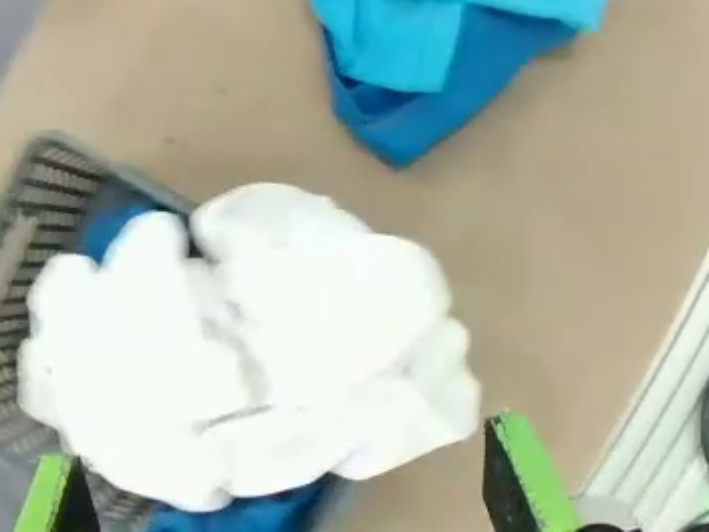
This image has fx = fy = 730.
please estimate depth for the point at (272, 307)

42.4 centimetres

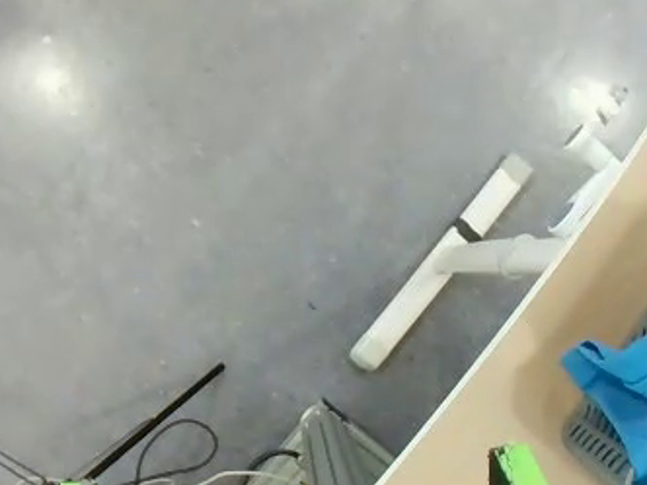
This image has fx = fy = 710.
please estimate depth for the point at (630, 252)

49.4 centimetres

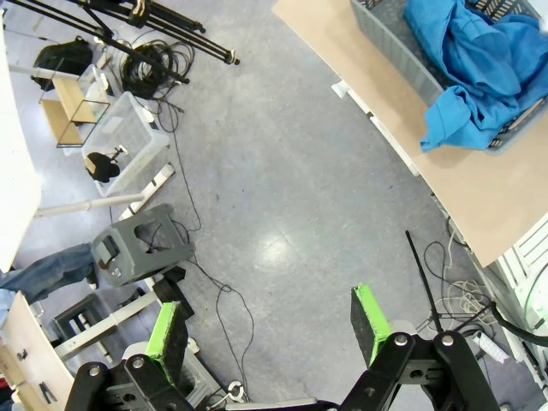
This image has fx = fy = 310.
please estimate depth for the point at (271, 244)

149.6 centimetres

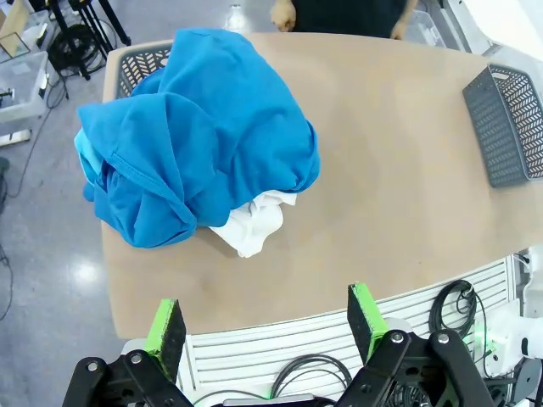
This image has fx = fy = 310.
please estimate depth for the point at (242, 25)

163.7 centimetres

